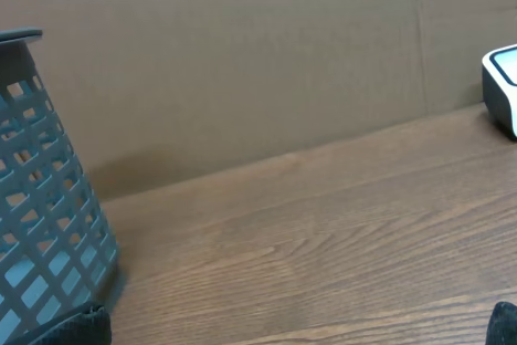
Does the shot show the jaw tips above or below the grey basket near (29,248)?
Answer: The jaw tips appear below the grey basket near (29,248) in the shot.
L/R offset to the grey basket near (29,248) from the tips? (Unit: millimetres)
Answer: Around 214 millimetres to the left.
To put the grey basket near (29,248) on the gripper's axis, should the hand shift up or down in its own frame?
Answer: You'd move down.
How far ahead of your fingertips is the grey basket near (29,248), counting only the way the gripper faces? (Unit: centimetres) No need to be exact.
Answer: 17 centimetres along the approach axis.
